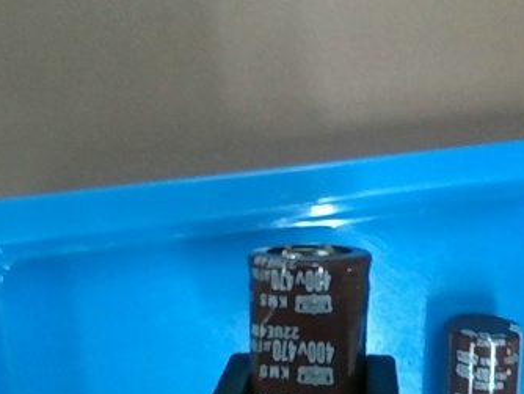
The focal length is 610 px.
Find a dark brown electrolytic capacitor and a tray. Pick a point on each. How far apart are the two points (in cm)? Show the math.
Dark brown electrolytic capacitor: pixel (306, 286), depth ≈ 13.4 cm
Tray: pixel (87, 313), depth ≈ 21.9 cm
Gap across the image ≈ 8.9 cm
Depth gap = 21.9 - 13.4 = 8.5 cm
Total distance = √(gap across the image² + depth gap²) = √(8.9² + 8.5²) = 12.3 cm
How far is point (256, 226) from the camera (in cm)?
22.5
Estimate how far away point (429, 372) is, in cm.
24.6
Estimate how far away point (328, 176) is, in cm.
19.9
